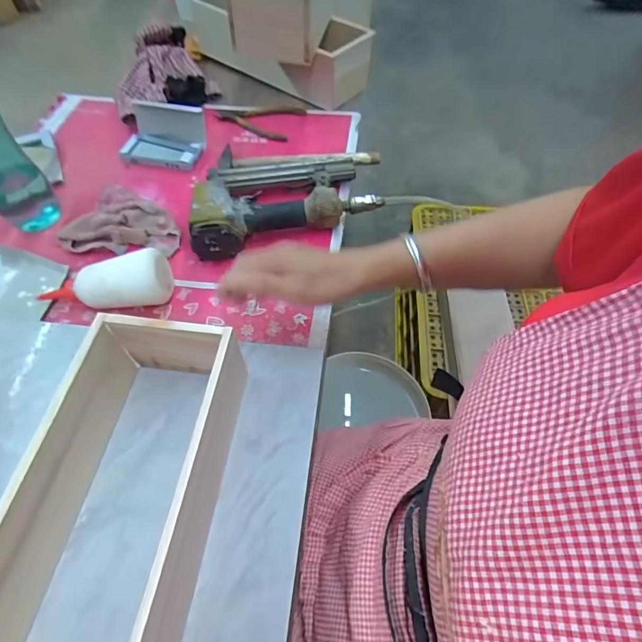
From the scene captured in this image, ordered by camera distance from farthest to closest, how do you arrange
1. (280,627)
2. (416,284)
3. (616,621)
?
(416,284) → (280,627) → (616,621)

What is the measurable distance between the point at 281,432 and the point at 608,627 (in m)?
0.29

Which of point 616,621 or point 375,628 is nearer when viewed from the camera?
point 616,621

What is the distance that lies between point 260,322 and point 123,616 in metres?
0.29

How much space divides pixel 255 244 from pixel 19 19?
37.31 inches

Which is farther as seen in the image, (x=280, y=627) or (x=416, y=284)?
(x=416, y=284)

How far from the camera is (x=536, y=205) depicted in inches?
14.39

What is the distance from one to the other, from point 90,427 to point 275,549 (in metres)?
0.20

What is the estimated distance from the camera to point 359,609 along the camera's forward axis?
34.1 centimetres

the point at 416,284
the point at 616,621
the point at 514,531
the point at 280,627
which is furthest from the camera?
the point at 416,284

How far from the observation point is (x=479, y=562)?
0.18 meters

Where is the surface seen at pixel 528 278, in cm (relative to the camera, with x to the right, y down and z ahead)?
(19.2, -3.9, 38.5)

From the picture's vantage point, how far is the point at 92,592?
33.3 centimetres

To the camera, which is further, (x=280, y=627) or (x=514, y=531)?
(x=280, y=627)

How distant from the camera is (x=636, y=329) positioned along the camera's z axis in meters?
0.17

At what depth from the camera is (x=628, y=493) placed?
0.15m

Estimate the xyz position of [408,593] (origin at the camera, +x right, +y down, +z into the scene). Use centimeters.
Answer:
(6.4, 19.8, 30.0)

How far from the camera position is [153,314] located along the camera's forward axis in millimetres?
504

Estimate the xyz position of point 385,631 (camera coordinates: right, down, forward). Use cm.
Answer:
(4.9, 23.4, 31.2)

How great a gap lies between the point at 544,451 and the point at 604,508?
29 millimetres

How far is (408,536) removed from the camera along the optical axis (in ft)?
1.08

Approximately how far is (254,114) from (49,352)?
52.1cm

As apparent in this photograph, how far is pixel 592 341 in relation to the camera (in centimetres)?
19.0
